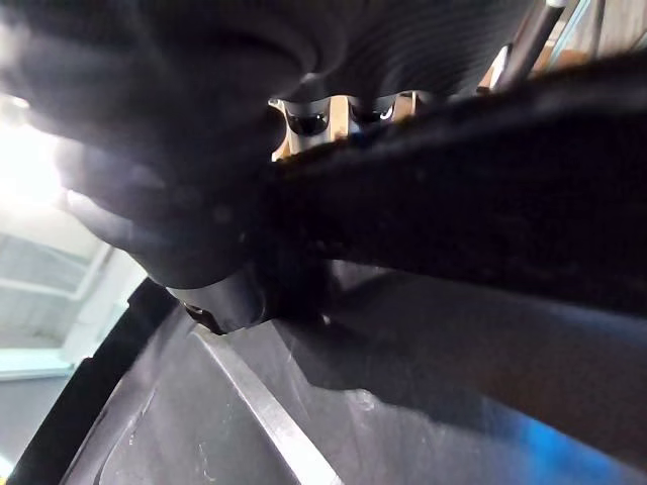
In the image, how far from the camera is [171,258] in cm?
6.1

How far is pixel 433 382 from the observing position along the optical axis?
0.074 meters

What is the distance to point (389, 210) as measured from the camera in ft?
0.212

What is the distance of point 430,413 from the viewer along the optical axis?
0.234 ft

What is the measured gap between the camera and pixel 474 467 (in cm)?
6.5

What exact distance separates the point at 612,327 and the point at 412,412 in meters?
0.045

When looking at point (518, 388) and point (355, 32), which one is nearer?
point (355, 32)

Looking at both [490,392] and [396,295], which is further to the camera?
[396,295]

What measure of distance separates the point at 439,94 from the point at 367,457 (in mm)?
81

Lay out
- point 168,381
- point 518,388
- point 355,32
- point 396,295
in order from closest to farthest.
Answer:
point 355,32 → point 518,388 → point 396,295 → point 168,381

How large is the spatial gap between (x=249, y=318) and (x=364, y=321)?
33 millimetres

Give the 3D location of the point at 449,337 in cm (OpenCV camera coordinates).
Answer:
(3.3, 2.1, 7.7)

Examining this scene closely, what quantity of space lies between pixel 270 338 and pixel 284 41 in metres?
0.086

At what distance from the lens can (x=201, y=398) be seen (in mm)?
112

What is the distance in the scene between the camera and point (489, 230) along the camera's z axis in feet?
0.194

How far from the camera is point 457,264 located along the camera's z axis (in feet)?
0.216

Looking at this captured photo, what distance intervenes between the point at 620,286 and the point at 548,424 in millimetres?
30

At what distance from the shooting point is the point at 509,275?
0.205 feet

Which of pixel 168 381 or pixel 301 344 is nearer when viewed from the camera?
pixel 301 344

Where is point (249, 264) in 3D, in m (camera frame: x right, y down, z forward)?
(-0.016, 0.002, 0.073)

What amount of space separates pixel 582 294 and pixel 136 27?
0.080 meters

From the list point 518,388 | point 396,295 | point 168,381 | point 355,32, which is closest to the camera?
point 355,32

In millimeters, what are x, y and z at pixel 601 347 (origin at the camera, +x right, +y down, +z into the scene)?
(58, 19, 63)
